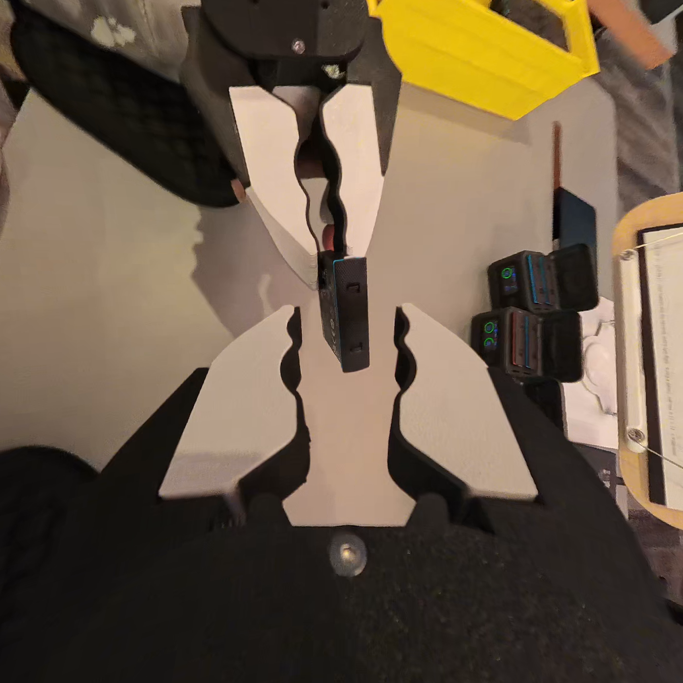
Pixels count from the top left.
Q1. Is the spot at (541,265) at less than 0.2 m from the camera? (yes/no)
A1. No.

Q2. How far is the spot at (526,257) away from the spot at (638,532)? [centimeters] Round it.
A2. Straight line: 206 cm.

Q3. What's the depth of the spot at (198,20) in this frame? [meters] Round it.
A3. About 0.13 m from the camera.

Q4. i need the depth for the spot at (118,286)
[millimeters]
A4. Roughly 239 mm.

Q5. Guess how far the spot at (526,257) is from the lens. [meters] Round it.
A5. Maybe 0.36 m.

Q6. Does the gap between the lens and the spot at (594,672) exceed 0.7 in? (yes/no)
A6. Yes.

